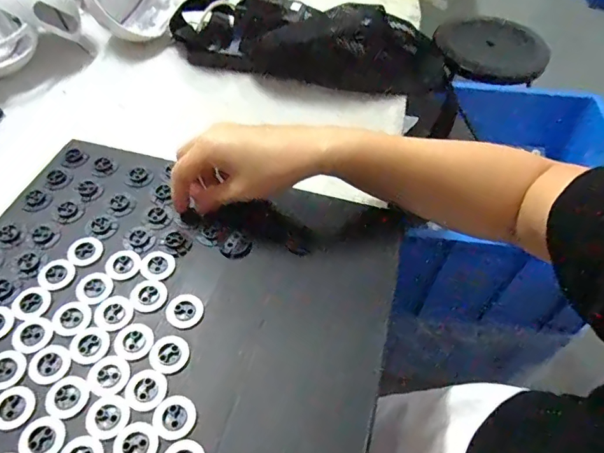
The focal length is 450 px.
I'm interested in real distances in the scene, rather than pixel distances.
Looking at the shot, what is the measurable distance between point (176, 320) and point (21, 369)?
0.11 meters

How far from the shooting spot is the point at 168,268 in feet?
1.25

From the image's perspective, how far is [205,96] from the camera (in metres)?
0.54

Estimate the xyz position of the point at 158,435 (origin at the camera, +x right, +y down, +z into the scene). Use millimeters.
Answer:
(-97, 142, 306)

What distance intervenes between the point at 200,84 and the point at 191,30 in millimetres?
70

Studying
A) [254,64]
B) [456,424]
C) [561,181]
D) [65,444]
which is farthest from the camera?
[254,64]

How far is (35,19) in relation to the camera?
0.51 metres

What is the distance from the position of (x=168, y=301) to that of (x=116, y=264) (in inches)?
2.29

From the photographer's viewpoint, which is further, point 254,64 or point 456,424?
point 254,64

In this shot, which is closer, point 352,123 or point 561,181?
point 561,181

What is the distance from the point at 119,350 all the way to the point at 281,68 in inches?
14.74

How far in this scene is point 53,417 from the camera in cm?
31.0

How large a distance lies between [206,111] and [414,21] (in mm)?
363

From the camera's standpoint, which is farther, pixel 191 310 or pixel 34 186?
pixel 34 186

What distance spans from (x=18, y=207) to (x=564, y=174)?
1.615 ft

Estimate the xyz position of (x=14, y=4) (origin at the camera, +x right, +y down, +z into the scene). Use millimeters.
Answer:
(-315, -244, 495)

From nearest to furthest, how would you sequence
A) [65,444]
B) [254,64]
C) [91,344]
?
1. [65,444]
2. [91,344]
3. [254,64]

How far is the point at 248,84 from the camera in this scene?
0.54m

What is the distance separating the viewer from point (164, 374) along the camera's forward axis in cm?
33.1

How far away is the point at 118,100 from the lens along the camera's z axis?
534mm

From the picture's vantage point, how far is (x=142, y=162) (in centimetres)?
45.4

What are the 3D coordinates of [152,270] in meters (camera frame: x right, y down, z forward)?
(-0.126, 0.037, 0.379)

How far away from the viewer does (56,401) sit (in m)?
0.32
